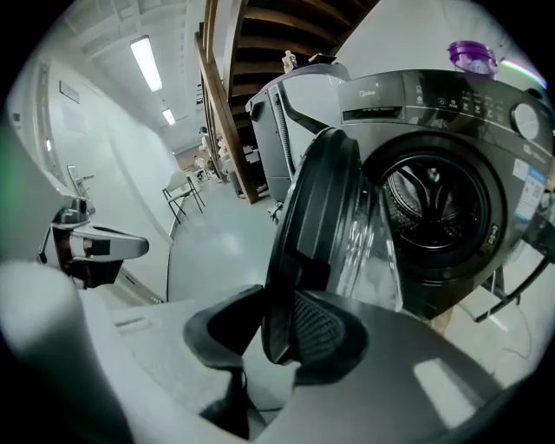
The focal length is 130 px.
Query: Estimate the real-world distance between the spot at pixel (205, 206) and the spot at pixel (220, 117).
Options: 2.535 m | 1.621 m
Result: 1.621 m
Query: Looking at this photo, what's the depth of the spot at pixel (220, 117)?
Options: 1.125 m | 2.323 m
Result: 1.125 m
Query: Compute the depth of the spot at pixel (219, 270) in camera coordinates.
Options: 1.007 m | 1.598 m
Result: 1.007 m
